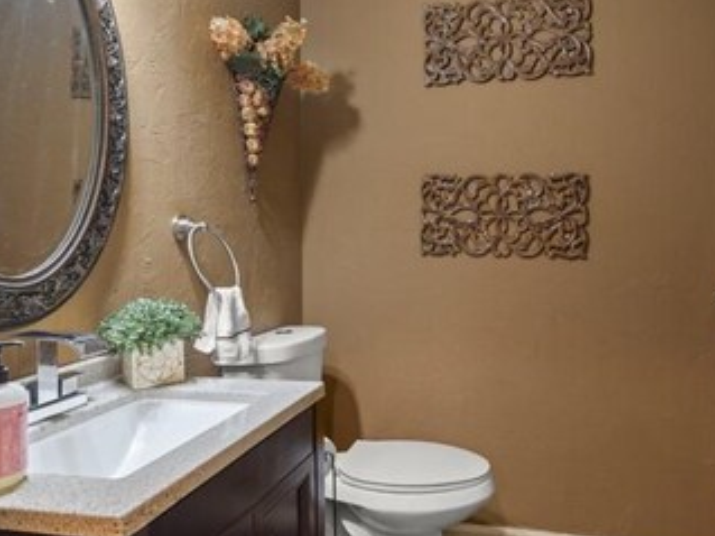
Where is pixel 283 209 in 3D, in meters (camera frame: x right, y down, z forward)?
(-0.26, -0.23, 2.40)

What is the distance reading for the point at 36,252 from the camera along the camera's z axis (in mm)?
1330

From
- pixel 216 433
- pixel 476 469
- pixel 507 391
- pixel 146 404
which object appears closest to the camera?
pixel 216 433

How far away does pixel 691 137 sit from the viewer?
204 centimetres

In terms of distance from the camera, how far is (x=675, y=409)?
2.10 metres

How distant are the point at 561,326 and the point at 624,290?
0.26 meters

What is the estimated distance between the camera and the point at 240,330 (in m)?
1.72

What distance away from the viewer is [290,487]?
1329 millimetres

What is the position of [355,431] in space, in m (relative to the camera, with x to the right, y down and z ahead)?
(0.01, 0.65, 2.51)

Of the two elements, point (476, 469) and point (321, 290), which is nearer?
point (476, 469)

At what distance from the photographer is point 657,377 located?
2.12 m

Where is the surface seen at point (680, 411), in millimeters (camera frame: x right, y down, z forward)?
(1165, 515, 2094)

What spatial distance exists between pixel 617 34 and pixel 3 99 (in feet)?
6.20

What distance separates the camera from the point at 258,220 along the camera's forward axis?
2.22 m

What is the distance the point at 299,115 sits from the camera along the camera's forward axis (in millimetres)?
2503

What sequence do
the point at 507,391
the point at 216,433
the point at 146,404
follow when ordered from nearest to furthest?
the point at 216,433
the point at 146,404
the point at 507,391

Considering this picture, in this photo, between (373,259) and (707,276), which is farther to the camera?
(373,259)

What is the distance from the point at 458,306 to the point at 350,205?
0.59 metres

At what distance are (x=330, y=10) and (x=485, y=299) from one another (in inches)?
51.4

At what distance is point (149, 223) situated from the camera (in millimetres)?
1668

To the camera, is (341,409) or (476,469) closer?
(476,469)

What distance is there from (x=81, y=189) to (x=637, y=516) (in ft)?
6.83

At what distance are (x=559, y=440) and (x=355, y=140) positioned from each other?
140 centimetres
